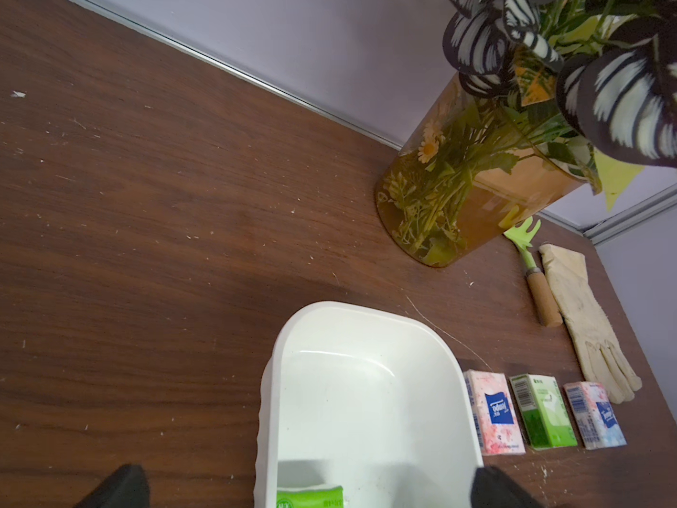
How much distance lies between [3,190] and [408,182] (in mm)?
360

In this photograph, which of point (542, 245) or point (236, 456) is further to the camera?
point (542, 245)

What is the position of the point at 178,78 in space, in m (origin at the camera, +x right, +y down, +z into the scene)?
(-0.175, -0.176, 0.360)

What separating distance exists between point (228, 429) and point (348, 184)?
0.295 m

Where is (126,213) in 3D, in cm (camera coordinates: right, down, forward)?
(-17.3, -2.9, 25.5)

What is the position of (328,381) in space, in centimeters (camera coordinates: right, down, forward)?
(-0.9, 10.4, 26.8)

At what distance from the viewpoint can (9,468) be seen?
0.152 m

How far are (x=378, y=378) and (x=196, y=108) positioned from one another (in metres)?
0.322

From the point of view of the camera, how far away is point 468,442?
23.9 cm

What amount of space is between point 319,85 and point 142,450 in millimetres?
432

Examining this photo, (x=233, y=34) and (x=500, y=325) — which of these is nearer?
(x=233, y=34)

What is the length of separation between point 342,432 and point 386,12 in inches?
16.56

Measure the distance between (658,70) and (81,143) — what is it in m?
0.383

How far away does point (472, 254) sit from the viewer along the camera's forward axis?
483mm

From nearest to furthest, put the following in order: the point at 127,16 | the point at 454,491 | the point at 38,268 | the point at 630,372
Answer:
the point at 38,268 → the point at 454,491 → the point at 127,16 → the point at 630,372

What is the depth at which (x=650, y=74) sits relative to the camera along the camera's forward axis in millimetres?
184

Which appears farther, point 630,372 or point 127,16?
point 630,372

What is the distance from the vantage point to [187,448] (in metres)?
0.197

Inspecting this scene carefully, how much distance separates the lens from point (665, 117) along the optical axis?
0.598 feet

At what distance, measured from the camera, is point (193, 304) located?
24.5cm

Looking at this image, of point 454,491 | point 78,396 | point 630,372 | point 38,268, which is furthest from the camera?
point 630,372

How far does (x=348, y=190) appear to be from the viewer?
0.412 meters

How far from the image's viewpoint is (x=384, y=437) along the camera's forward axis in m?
0.269
